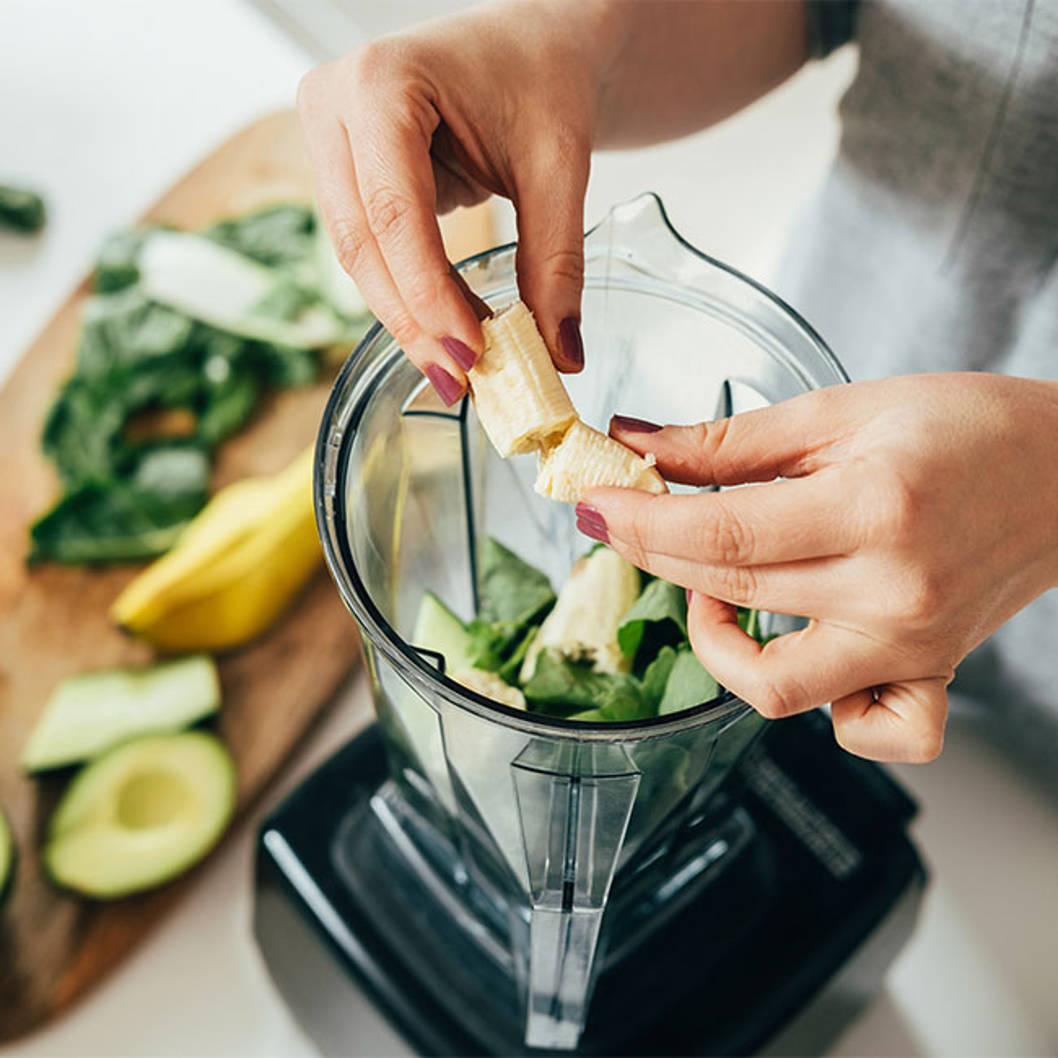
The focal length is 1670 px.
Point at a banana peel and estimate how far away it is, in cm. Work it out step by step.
Pixel: (228, 567)
Edge pixels: (145, 640), (311, 494)
Apparent size = √((311 - 145)² + (640 - 494)²) = 221 px
Physical size ≈ 9.3 cm
Depth = focal length × physical size / apparent size = 1670 × 9.3 / 221 = 70.3 cm
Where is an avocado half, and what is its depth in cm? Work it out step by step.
Pixel: (140, 814)
Edge pixels: (51, 876), (230, 756)
Apparent size = √((230 - 51)² + (876 - 756)²) = 216 px
Physical size ≈ 8.5 cm
Depth = focal length × physical size / apparent size = 1670 × 8.5 / 216 = 65.7 cm
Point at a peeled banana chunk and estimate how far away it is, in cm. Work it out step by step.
Pixel: (546, 415)
Edge pixels: (482, 323), (655, 492)
Apparent size = √((655 - 482)² + (492 - 323)²) = 242 px
Physical size ≈ 6.7 cm
Depth = focal length × physical size / apparent size = 1670 × 6.7 / 242 = 46.2 cm
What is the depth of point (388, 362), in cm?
50.2
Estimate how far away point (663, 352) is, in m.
0.527
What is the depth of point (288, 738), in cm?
68.7
